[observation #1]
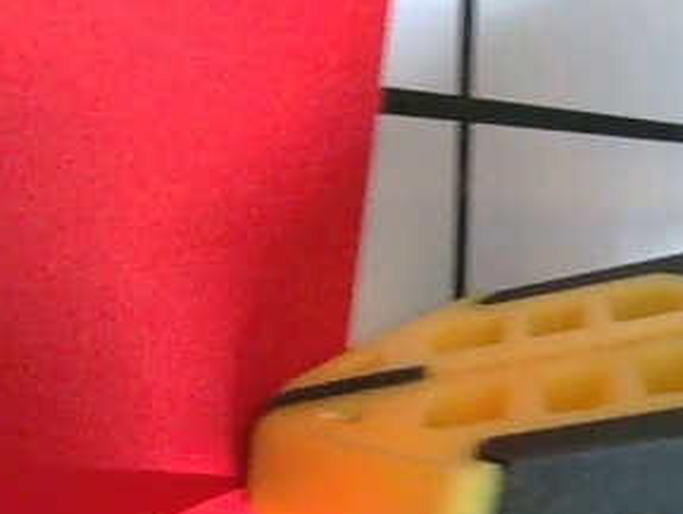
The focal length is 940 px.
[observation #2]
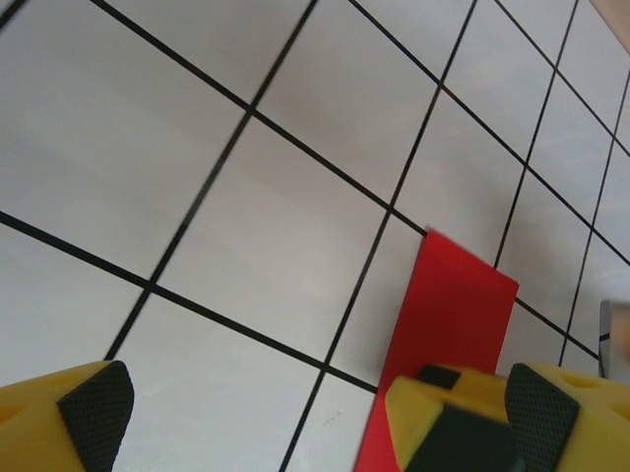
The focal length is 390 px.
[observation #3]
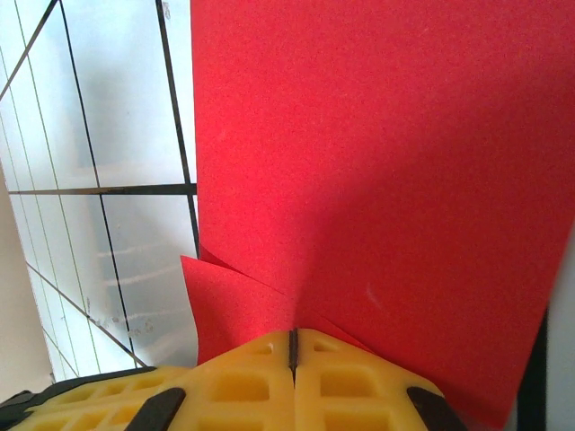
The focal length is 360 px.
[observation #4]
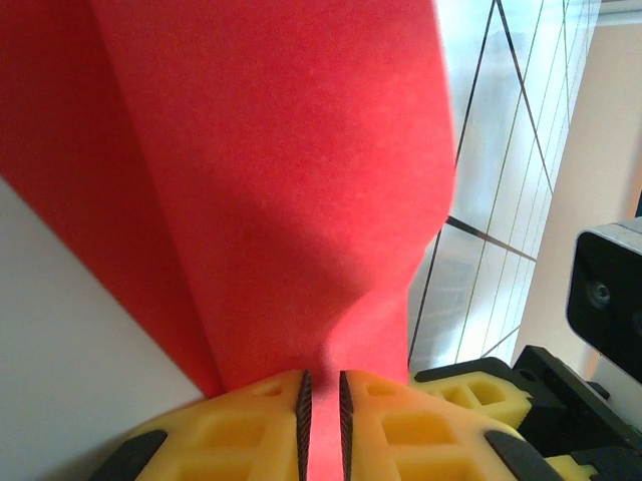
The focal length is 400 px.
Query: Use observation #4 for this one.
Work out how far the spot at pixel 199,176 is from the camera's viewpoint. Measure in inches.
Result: 2.5
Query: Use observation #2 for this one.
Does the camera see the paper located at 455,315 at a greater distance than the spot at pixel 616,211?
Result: No.
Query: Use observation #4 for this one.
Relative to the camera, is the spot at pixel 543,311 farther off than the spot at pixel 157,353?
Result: Yes.
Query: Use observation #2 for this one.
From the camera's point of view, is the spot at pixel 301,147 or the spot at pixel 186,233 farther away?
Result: spot at pixel 301,147
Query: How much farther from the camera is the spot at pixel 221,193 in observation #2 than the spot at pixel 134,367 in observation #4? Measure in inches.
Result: 5.0
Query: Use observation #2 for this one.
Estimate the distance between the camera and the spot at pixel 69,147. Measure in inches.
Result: 6.4
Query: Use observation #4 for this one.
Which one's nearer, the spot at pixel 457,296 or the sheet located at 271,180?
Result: sheet located at 271,180
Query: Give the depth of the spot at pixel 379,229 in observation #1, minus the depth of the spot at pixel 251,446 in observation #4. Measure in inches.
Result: 3.1
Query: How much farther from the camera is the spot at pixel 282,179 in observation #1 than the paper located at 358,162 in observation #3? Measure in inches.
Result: 2.2
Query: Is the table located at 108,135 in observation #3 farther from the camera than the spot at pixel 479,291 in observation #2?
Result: No.
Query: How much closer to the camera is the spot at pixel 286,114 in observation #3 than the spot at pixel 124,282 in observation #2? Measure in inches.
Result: 3.3
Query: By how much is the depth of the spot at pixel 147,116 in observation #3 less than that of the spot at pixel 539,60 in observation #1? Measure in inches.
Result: 1.2
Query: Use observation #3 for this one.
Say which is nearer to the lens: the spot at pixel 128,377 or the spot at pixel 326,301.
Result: spot at pixel 326,301
